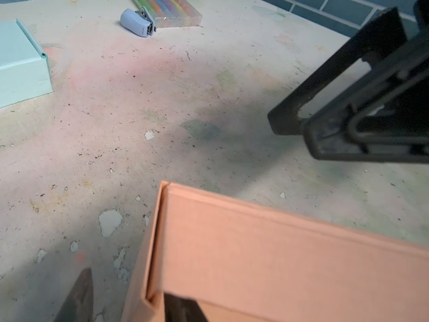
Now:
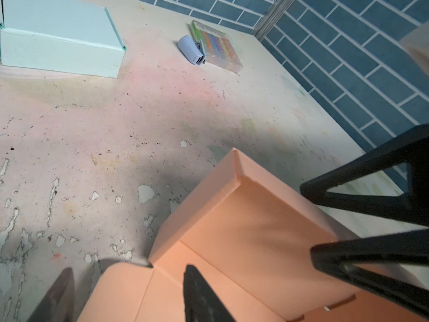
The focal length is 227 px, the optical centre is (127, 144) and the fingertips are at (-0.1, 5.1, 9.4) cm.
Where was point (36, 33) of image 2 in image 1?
out of view
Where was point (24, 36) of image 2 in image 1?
out of view
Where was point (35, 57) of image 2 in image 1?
out of view
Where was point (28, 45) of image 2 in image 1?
out of view
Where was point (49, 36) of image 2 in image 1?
out of view
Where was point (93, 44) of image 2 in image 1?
[2, 67]
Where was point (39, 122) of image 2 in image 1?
out of view
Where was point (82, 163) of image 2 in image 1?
[19, 218]
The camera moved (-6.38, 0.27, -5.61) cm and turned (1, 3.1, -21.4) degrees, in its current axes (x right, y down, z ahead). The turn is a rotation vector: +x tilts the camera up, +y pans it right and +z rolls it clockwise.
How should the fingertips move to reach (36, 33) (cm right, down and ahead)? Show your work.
In image 1: out of view, so can't triangulate
Depth ~ 25.5 cm
Right of the camera ~ -10.2 cm
Down from the camera ~ -11.7 cm
From the fingertips = (right, down, depth) - fingertips = (-10.2, -11.7, 25.5) - (-0.1, 5.1, 9.4) = (-10.1, -16.8, 16.1) cm
Would the fingertips close on that exact spot? no
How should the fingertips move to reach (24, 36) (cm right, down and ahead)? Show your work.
In image 1: out of view, so can't triangulate
Depth ~ 25.2 cm
Right of the camera ~ -11.5 cm
Down from the camera ~ -11.2 cm
From the fingertips = (right, down, depth) - fingertips = (-11.5, -11.2, 25.2) - (-0.1, 5.1, 9.4) = (-11.4, -16.3, 15.8) cm
Would the fingertips close on that exact spot? no
